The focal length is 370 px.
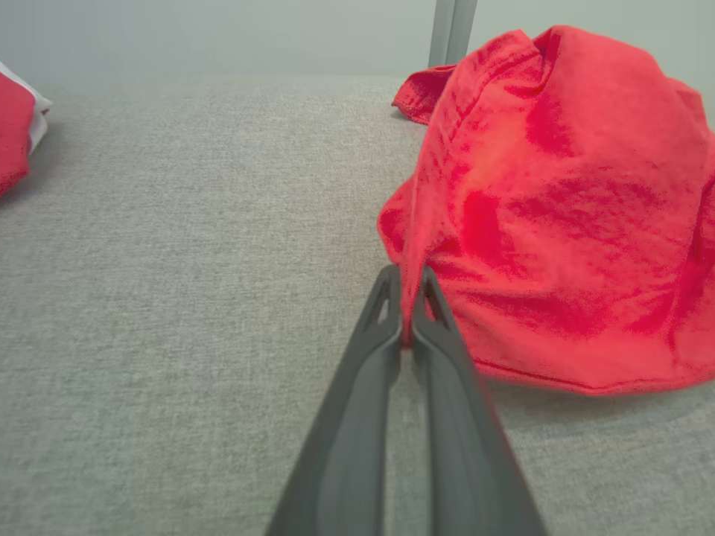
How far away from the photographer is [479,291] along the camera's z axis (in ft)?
0.43

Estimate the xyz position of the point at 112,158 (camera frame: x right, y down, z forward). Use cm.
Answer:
(-13.8, -6.2, 21.5)

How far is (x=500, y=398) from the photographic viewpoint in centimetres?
12.6

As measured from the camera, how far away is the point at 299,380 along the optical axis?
0.430 feet

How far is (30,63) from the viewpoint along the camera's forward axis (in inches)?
22.56

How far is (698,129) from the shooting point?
146 mm

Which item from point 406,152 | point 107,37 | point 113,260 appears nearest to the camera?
point 113,260

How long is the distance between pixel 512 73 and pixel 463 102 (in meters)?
0.04

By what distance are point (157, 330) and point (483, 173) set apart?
0.15 meters

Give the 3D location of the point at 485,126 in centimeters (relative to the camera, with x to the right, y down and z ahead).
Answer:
(6.1, -6.8, 16.6)

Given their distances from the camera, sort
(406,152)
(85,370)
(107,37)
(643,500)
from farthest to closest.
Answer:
1. (107,37)
2. (406,152)
3. (85,370)
4. (643,500)

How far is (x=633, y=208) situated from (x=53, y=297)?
0.787 feet

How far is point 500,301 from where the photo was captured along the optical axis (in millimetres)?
132

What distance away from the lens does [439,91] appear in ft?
0.77

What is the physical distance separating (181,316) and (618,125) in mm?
198

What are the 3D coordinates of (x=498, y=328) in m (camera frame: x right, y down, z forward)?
(0.050, 0.022, 0.125)

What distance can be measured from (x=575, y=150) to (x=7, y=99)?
0.27 meters

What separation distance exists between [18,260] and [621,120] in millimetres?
269

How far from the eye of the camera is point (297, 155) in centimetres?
22.0

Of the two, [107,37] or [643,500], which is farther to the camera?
[107,37]

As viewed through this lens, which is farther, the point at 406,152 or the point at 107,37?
the point at 107,37

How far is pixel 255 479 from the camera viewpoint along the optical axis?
4.45 inches

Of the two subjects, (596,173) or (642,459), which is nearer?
(642,459)
